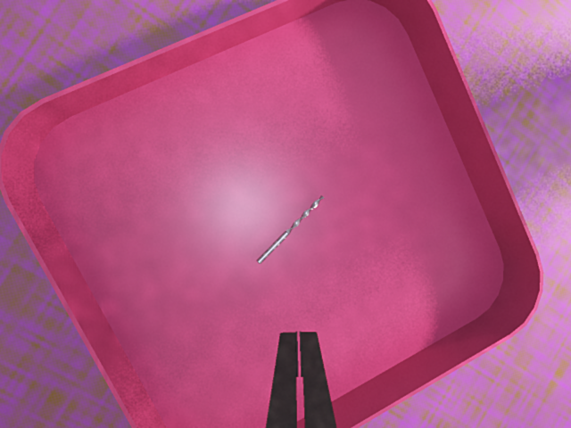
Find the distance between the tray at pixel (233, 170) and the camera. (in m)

0.261 m

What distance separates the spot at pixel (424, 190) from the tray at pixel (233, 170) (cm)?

13.5 cm

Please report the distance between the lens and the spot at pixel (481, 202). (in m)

0.285 m

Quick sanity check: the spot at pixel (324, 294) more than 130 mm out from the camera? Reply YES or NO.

YES

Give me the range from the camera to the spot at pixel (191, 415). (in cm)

26.3 cm

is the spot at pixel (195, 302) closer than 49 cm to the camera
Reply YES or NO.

YES

